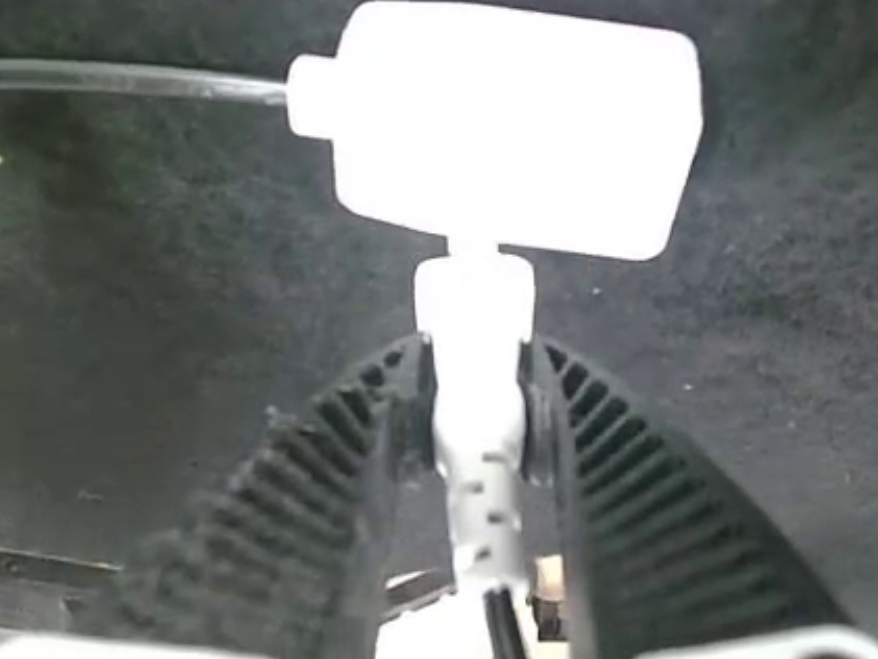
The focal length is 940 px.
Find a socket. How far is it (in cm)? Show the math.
Position in the image: (511, 128)
Edges: (287, 96), (695, 151)
Size in pixels = √((695 − 287)² + (151 − 96)²) = 412 px
Actual size ≈ 5.8 cm
Depth = focal length × actual size / size in pixels = 940 × 5.8 / 412 = 13.2 cm
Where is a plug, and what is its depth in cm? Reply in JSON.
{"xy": [476, 361], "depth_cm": 12.8}
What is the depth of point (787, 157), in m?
0.148
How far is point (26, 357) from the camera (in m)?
0.190
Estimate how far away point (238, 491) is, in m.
0.098
